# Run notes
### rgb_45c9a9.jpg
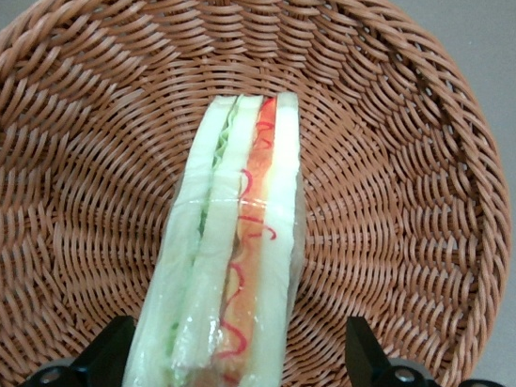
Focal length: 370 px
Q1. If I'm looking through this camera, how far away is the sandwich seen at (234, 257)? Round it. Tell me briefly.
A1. Approximately 13 cm.

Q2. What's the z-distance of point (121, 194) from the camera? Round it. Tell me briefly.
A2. It's roughly 22 cm from the lens.

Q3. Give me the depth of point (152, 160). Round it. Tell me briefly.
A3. Approximately 22 cm.

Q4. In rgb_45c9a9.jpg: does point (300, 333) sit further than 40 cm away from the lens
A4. nope

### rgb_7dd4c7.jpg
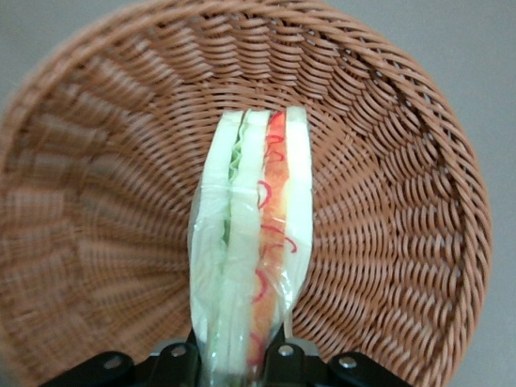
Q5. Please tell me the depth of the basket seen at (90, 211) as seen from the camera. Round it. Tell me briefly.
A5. The camera is 25 cm from the basket seen at (90, 211).

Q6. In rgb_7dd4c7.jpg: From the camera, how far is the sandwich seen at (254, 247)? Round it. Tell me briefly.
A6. 15 cm.

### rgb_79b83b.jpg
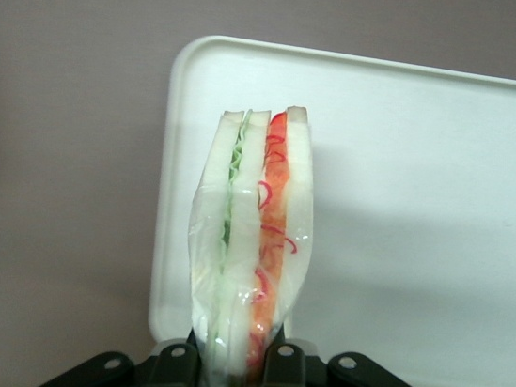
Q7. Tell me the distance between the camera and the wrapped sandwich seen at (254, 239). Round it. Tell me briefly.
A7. Around 14 cm.

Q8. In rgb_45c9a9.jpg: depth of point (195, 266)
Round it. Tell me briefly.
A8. The camera is 13 cm from point (195, 266).

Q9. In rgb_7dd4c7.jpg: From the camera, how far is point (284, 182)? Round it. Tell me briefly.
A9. Estimated at 17 cm.

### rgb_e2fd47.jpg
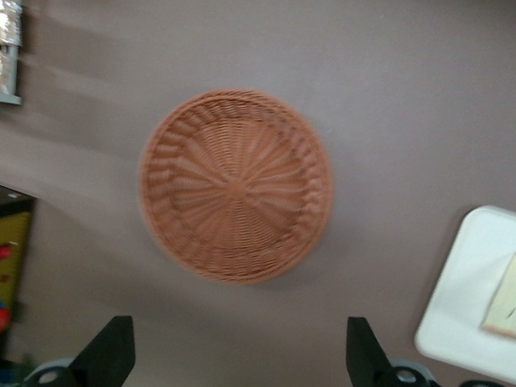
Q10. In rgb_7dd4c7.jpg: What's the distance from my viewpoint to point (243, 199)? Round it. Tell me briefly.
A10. About 16 cm from the camera.

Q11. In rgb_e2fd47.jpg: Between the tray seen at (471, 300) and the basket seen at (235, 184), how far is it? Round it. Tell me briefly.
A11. It's about 43 cm.

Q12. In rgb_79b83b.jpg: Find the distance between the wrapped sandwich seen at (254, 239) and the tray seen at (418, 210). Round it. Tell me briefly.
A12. Best guess: 19 cm.

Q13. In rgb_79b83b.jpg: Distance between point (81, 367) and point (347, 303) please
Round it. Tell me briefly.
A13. It comes to 24 cm.

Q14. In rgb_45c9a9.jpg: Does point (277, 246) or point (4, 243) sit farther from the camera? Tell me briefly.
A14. Point (4, 243) is the farther one.

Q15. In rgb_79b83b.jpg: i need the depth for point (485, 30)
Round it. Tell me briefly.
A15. About 27 cm.

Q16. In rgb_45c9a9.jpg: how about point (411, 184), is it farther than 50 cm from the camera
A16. nope

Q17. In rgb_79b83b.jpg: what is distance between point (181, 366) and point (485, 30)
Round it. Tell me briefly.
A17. About 30 cm, straight-line.

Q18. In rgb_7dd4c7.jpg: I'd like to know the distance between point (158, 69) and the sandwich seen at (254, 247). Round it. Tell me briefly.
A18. Around 13 cm.

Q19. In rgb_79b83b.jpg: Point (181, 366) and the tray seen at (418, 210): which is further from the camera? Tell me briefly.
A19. The tray seen at (418, 210) is deeper.

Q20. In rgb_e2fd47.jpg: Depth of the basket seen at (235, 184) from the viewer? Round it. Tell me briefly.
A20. The camera is 59 cm from the basket seen at (235, 184).

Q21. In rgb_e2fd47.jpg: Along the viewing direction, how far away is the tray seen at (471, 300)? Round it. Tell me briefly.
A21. I'd say 58 cm.

